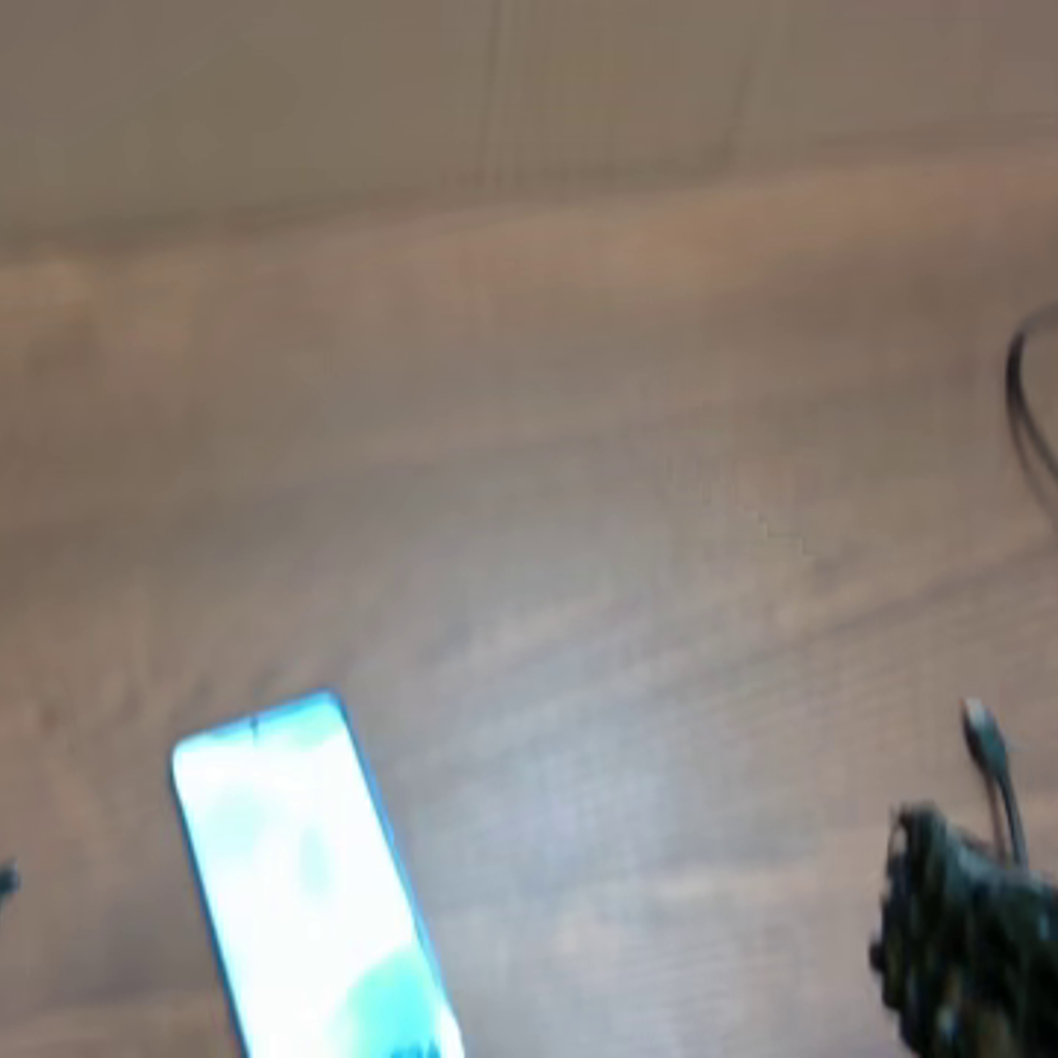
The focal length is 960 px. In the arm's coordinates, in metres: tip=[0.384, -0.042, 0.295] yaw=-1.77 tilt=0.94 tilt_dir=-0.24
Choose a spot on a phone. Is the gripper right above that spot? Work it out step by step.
Phone: pixel (327, 956)
Where the gripper would land: (388, 985)
Offset right in the picture ≈ -0.023 m
Offset up in the picture ≈ 0.010 m
Picture right, in the arm's axes = (cos(yaw), sin(yaw)) = (cos(-1.77), sin(-1.77)) = (-0.198, -0.980)
Picture up, in the arm's axes = (-sin(yaw), cos(yaw)) = (0.980, -0.198)
Move = offset right * picture right + offset up * picture up = -0.023 * (-0.198, -0.980) + 0.010 * (0.980, -0.198) = (0.014, 0.021) m
New position = tip + move = (0.384, -0.042) + (0.014, 0.021) = (0.398, -0.021) m
Length of the move = sqrt(0.014^2 + 0.021^2) = 0.025 m
Lined up (within 0.02 m)? 0.025 >= 0.02, so no
